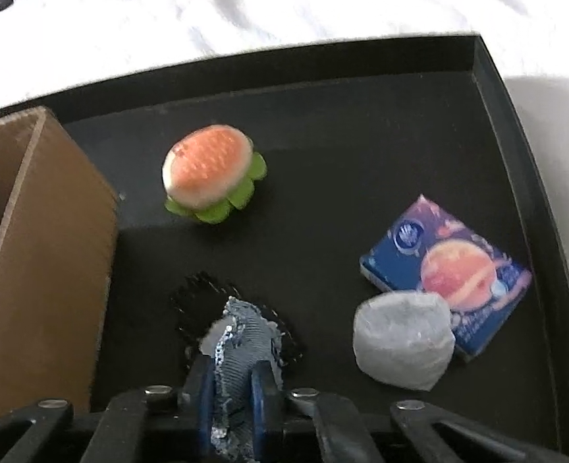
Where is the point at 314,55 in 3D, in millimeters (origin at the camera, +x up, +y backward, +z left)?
(109, -291, -20)

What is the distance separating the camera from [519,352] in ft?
0.631

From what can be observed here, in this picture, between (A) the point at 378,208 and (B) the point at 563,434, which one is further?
(A) the point at 378,208

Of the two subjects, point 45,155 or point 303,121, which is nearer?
point 45,155

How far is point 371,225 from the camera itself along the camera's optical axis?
0.793 ft

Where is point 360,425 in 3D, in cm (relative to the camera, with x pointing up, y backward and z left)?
(-3.4, -8.1, -1.4)

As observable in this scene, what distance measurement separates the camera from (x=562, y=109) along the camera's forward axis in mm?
266

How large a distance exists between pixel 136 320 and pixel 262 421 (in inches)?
6.14

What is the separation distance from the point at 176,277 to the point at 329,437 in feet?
0.575

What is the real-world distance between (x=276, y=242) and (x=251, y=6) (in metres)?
0.255

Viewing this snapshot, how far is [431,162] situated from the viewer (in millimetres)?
259

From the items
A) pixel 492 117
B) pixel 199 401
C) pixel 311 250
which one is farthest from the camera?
pixel 492 117

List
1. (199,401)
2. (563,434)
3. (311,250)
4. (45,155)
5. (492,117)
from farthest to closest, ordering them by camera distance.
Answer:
(492,117) → (311,250) → (45,155) → (563,434) → (199,401)

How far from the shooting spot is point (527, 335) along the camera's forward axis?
195mm

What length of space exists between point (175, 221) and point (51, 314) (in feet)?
0.306

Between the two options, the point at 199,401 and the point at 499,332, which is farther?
the point at 499,332

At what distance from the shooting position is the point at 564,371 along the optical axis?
173 millimetres

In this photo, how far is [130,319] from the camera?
23.2 cm

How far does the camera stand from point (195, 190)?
0.240 m

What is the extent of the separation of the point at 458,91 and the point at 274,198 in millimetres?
138

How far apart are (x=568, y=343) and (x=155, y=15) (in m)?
0.425

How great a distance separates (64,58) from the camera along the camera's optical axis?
0.414 meters

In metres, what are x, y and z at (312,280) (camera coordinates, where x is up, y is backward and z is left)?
(-0.023, -0.229, -0.013)
